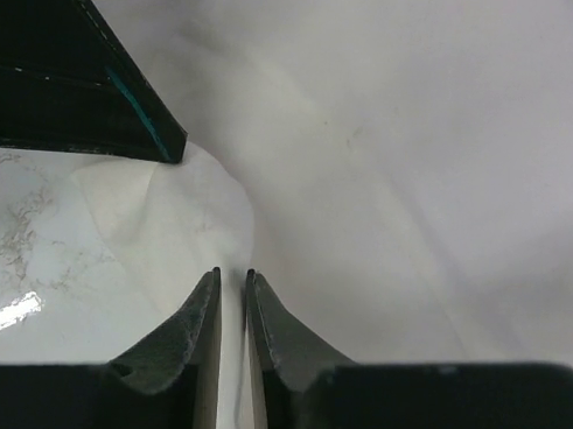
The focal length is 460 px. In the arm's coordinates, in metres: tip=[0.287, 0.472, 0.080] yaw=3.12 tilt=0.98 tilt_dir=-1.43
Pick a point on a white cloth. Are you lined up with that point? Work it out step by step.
White cloth: pixel (403, 100)
Where the gripper would land, going straight down: (266, 278)
Error right in the image ≈ 0.061 m
Error up in the image ≈ 0.076 m
Image right, in the arm's axes = (cos(yaw), sin(yaw)) = (cos(3.12), sin(3.12)) = (-1.000, 0.022)
Image up, in the arm's axes = (-sin(yaw), cos(yaw)) = (-0.022, -1.000)
Move = error right × image right + error up × image up = 0.061 × (-1.000, 0.022) + 0.076 × (-0.022, -1.000) = (-0.063, -0.075) m
Goal = tip + move = (0.287, 0.472) + (-0.063, -0.075) = (0.224, 0.397) m
Distance to move = √((-0.063)² + (-0.075)²) = 0.098 m
Lined up (within 0.02 m)? 0.098 ≥ 0.02, so no
